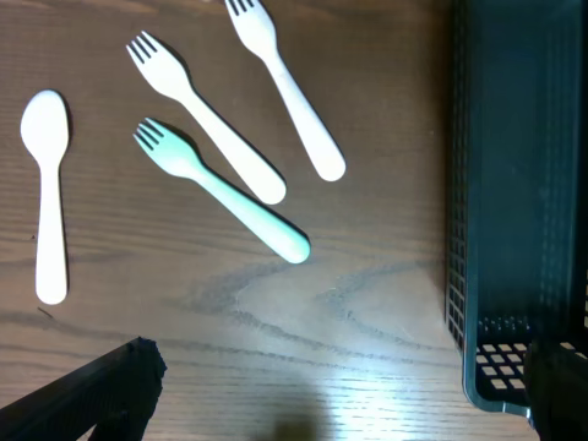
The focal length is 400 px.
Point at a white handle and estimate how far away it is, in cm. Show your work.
Position in the image: (250, 164)
Edges: (188, 98), (281, 199)
Apparent size = sqrt((281 - 188)**2 + (199 - 98)**2) = 137 px
True size ~ 10.2 cm
Depth = focal length * true size / apparent size = 400 * 10.2 / 137 = 29.8 cm
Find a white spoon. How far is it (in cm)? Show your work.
Position in the image: (45, 123)
Edges: (44, 91), (44, 301)
Apparent size = 301 - 91 = 210 px
True size ~ 16.0 cm
Depth = focal length * true size / apparent size = 400 * 16.0 / 210 = 30.5 cm
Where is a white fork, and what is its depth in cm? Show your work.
Position in the image: (162, 71)
Edges: (134, 41), (284, 197)
Apparent size = sqrt((284 - 134)**2 + (197 - 41)**2) = 216 px
True size ~ 15.9 cm
Depth = focal length * true size / apparent size = 400 * 15.9 / 216 = 29.4 cm
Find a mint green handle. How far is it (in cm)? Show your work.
Position in the image: (288, 243)
Edges: (201, 173), (306, 257)
Apparent size = sqrt((306 - 201)**2 + (257 - 173)**2) = 134 px
True size ~ 10.2 cm
Depth = focal length * true size / apparent size = 400 * 10.2 / 134 = 30.4 cm
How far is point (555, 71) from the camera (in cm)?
30.0
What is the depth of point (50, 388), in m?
0.068
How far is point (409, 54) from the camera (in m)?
0.298
